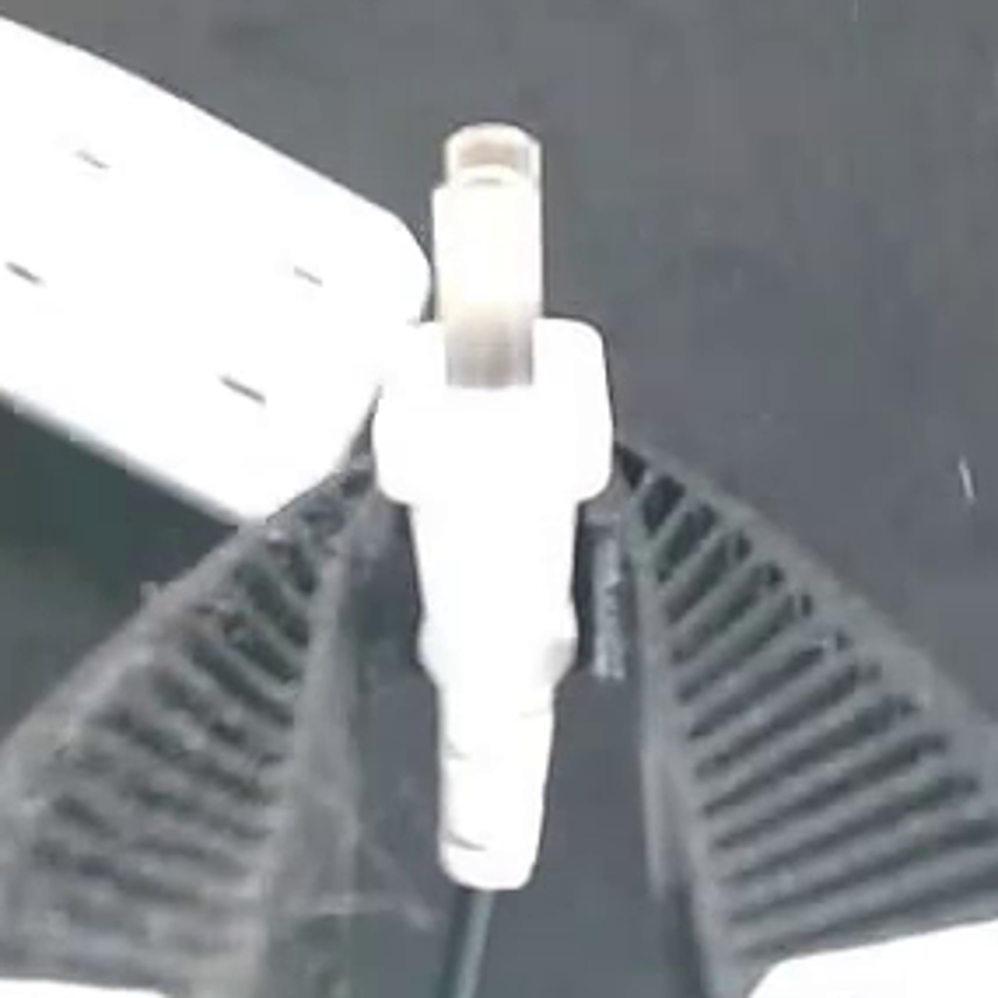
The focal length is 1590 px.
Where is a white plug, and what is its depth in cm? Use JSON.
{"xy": [495, 425], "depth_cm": 10.8}
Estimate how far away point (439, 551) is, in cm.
10.8
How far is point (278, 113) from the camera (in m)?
0.17
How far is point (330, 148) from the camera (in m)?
0.17
